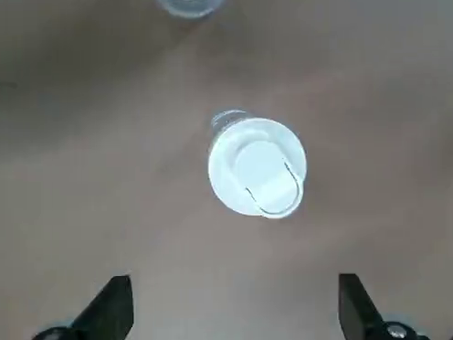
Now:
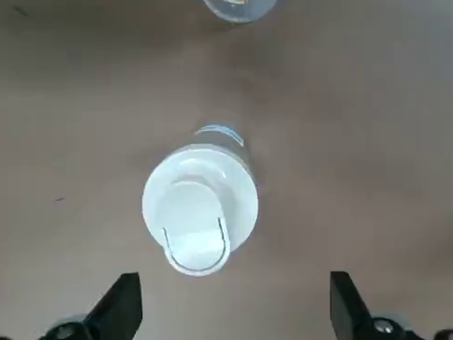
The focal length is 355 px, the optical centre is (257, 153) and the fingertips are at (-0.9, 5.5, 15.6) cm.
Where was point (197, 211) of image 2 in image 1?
[266, 163]
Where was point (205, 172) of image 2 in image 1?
[251, 137]
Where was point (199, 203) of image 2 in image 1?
[265, 156]
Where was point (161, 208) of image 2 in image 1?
[238, 174]
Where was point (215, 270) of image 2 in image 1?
[294, 208]
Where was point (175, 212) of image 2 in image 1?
[250, 171]
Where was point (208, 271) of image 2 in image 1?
[289, 211]
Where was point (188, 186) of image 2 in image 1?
[251, 148]
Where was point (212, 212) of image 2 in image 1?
[277, 159]
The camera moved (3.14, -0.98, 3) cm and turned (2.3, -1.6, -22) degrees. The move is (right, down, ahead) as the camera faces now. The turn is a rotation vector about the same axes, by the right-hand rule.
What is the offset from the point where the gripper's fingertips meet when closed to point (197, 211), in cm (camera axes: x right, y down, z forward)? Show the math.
In image 1: (266, 163)
Lens distortion: small
Without the rotation = (266, 163) rotated by (-2.3, 1.6, 22) degrees = (269, 181)
Disparity in x = 269 - 197 = 72 px
Pixels from centre = 269 - 257 = 12 px
Depth = (focal length * move right - pixels from centre * move ahead) / disparity = (355 * 3.14 - 12 * 3) / 72 = (1114.7 - 36) / 72 = 1078.7 / 72 = 15.0 cm
Right of the camera = (x - centre x) * depth / focal length = (197 - 257) * 15.0 / 355 = -2.5 cm
Down from the camera = (y - centre y) * depth / focal length = (211 - 153) * 15.0 / 355 = 2.5 cm
From the fingertips = (right, down, depth) - fingertips = (-2.5, 2.5, 15.0) - (-0.9, 5.5, 15.6) = (-1.6, -3.0, -0.6) cm
Would the fingertips close on that exact spot? no
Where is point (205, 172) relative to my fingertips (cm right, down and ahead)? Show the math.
In image 1: (251, 137)
Lens distortion: small
Without the rotation = (251, 137) rotated by (-2.3, 1.6, 22) degrees = (264, 152)
Disparity in x = 264 - 205 = 59 px
Pixels from centre = 264 - 257 = 7 px
Depth = (focal length * move right - pixels from centre * move ahead) / disparity = (355 * 3.14 - 7 * 3) / 59 = (1114.7 - 21) / 59 = 1093.7 / 59 = 18.5 cm
Right of the camera = (x - centre x) * depth / focal length = (205 - 257) * 18.5 / 355 = -2.7 cm
Down from the camera = (y - centre y) * depth / focal length = (172 - 153) * 18.5 / 355 = 1.0 cm
From the fingertips = (right, down, depth) - fingertips = (-2.7, 1.0, 18.5) - (-0.9, 5.5, 15.6) = (-1.8, -4.5, 2.9) cm
Would the fingertips close on that exact spot? no
